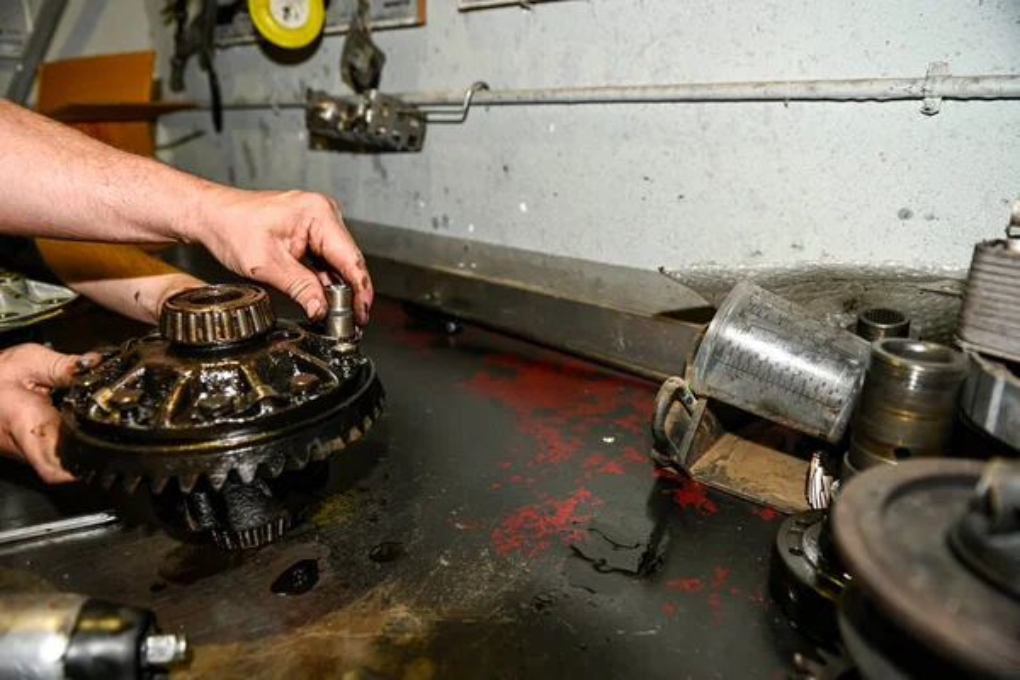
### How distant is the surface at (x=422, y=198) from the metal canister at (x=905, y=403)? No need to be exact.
954 mm

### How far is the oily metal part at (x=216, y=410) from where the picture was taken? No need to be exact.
512 mm

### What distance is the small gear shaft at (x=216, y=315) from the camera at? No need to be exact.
556 mm

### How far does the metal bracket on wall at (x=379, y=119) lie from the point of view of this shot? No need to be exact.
1212 mm

